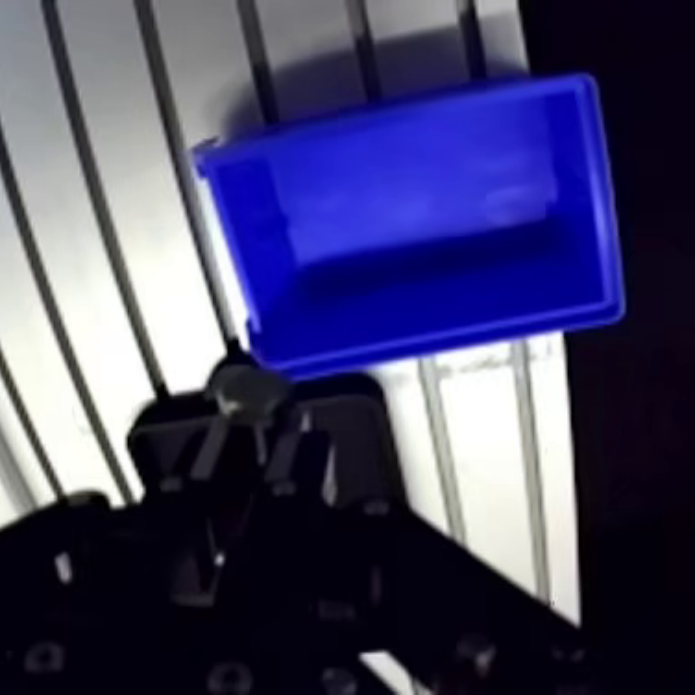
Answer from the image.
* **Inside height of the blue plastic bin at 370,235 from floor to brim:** 2.9 inches
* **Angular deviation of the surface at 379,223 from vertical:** 89 deg
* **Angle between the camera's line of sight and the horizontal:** 67 deg
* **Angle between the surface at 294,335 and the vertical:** 10 deg
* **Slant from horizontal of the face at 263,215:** 61 deg
